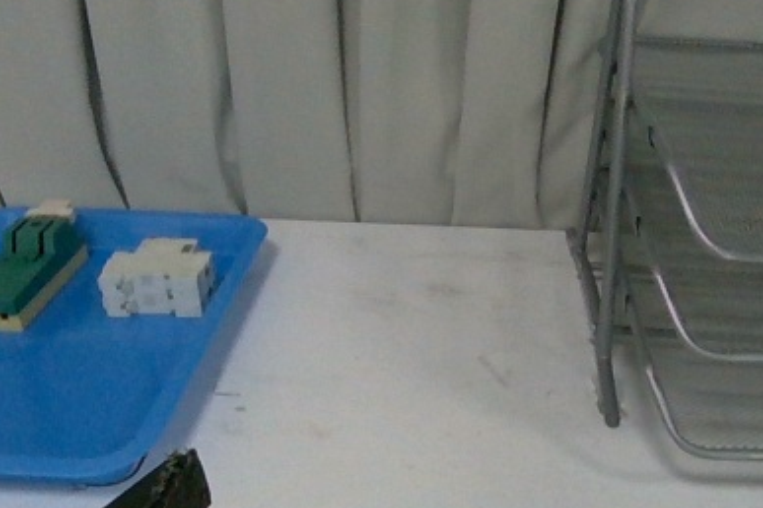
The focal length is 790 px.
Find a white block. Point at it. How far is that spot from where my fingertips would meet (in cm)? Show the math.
Where the fingertips would meet: at (507, 462), depth ≈ 10.2 cm
White block: at (158, 280), depth ≈ 59.3 cm
Ahead = object depth - fingertip depth = 59.3 - 10.2 = 49.1 cm
Right of the fingertips ≈ -22.0 cm
Down from the fingertips ≈ -3.4 cm
Straight-line distance = √(ahead² + right² + down²) = √(49.1² + (-22.0)² + (-3.4)²) = 53.9 cm
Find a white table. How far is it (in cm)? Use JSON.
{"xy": [418, 483], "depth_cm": 46.1}
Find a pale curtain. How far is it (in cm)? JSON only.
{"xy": [302, 8], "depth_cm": 62.8}
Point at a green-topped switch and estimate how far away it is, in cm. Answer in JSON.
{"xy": [22, 268], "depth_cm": 60.7}
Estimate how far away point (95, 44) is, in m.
0.654
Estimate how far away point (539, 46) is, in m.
0.636
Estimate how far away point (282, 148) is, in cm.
69.8
